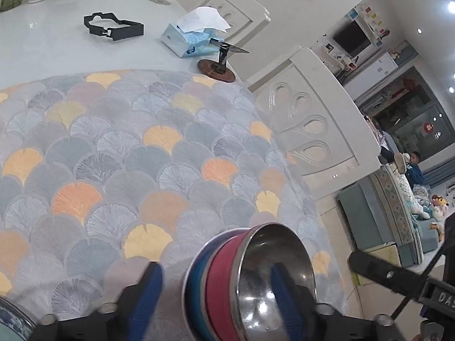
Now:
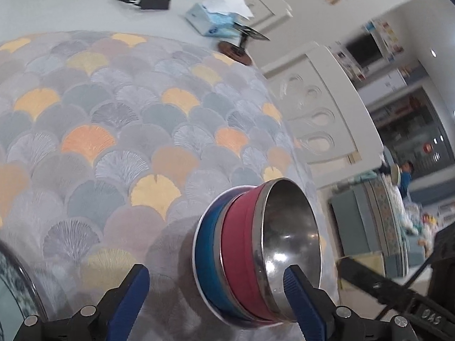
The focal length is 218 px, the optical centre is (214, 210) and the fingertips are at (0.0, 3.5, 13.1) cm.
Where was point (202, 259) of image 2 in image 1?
[191, 306]
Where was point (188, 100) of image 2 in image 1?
[170, 136]
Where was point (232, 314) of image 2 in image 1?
out of view
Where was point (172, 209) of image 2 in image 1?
[165, 255]
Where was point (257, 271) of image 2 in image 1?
[236, 322]
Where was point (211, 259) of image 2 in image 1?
[198, 307]
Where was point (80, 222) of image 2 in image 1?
[80, 279]
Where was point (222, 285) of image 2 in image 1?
[210, 331]
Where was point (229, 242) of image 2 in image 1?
[212, 293]
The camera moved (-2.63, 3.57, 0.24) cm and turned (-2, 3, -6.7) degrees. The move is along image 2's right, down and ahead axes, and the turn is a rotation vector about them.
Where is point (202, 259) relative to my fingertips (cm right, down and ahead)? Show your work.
Match in image 1: (191, 306)
Lens distortion: too large to triangulate
Depth ~ 15.8 cm
Right of the camera ~ -0.9 cm
Down from the camera ~ 3.7 cm
From the fingertips = (right, down, depth) - fingertips = (-0.9, 3.7, 15.8) - (0.0, 3.5, 13.1) = (-0.9, 0.2, 2.7) cm
Between the fingers? no
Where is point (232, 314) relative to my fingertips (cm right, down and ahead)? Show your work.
Match in image 1: out of view, so can't triangulate
Depth ~ 15.8 cm
Right of the camera ~ 1.4 cm
Down from the camera ~ 8.2 cm
From the fingertips = (right, down, depth) - fingertips = (1.4, 8.2, 15.8) - (0.0, 3.5, 13.1) = (1.4, 4.7, 2.7) cm
Between the fingers? no
